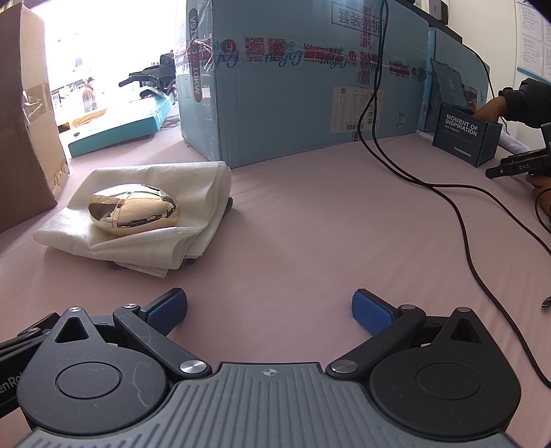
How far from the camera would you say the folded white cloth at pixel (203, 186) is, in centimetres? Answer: 20.2 cm
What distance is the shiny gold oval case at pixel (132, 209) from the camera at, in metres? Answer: 0.170 m
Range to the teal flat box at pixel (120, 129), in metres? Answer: 0.400 m
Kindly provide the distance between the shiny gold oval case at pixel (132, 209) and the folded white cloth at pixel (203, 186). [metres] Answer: 0.060 m
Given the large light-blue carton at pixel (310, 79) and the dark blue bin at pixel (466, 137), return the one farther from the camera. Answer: The dark blue bin
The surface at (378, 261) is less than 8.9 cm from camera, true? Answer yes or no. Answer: No
